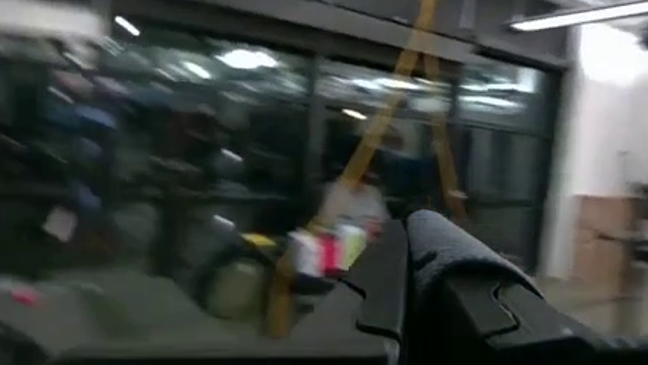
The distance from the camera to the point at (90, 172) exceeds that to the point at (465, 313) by 3.3 meters.
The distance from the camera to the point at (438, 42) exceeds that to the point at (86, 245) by 0.9 meters.
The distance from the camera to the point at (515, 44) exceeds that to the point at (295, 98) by 0.8 meters.
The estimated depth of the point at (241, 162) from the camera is 3.7 meters.
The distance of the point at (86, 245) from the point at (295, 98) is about 1.8 meters.
